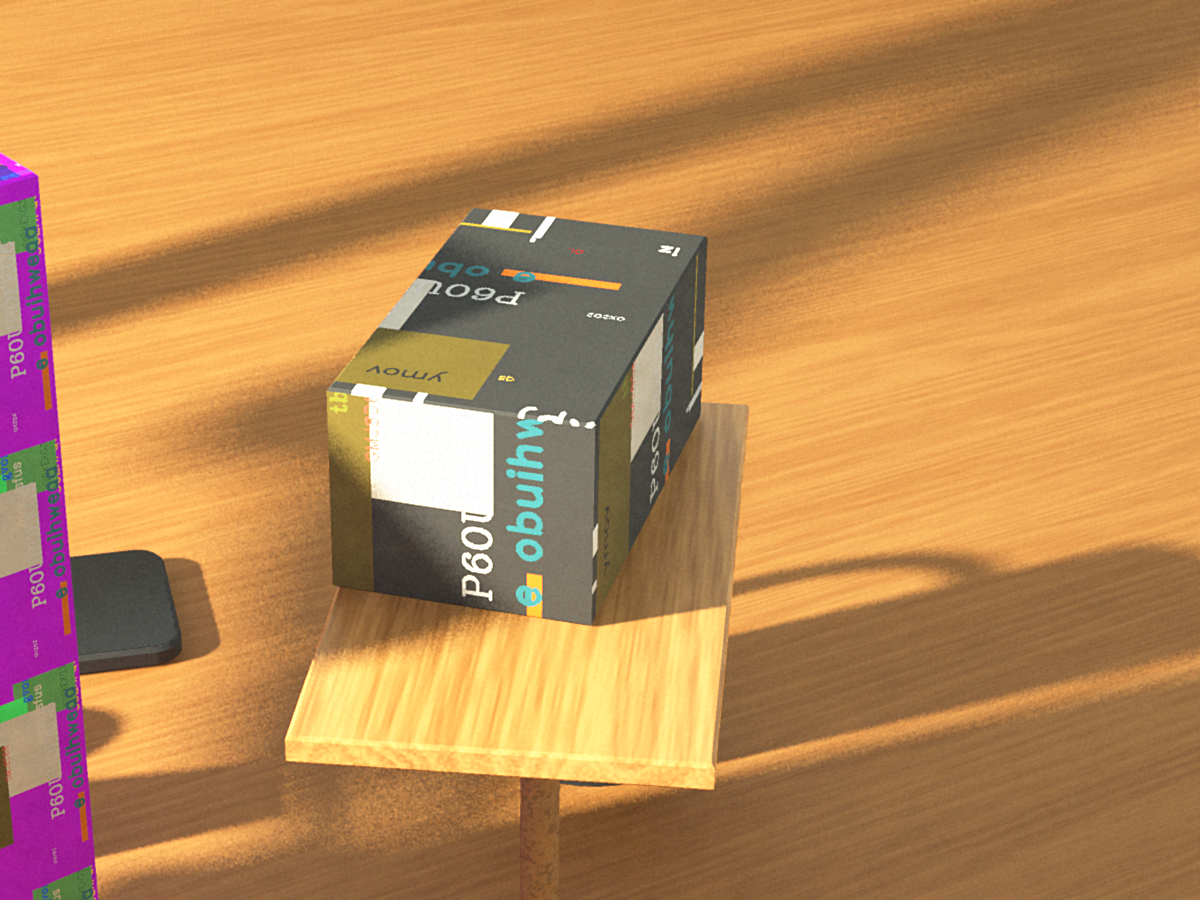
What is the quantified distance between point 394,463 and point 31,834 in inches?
6.42

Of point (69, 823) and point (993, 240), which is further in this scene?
point (993, 240)

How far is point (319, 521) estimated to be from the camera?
1.095 meters

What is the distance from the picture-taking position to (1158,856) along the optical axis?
90.7cm

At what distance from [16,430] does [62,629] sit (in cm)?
6.5

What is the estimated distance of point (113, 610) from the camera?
3.336 ft

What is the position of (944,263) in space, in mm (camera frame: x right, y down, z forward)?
(166, -90, 1330)

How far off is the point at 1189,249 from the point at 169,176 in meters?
0.515

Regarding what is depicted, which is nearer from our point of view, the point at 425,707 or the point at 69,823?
the point at 425,707

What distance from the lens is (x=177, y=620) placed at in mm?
1014

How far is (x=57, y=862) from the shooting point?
31.14 inches

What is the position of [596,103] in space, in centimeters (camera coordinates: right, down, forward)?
(-0.2, -19.0, 151.3)

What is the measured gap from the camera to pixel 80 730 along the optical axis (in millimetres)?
778

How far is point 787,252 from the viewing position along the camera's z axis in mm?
1338

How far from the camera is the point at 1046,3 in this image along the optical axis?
1.678 meters

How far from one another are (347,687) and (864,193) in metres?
0.760

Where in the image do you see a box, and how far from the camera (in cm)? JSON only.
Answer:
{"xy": [517, 415], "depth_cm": 70.3}

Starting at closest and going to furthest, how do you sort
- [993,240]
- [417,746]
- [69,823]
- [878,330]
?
[417,746] → [69,823] → [878,330] → [993,240]
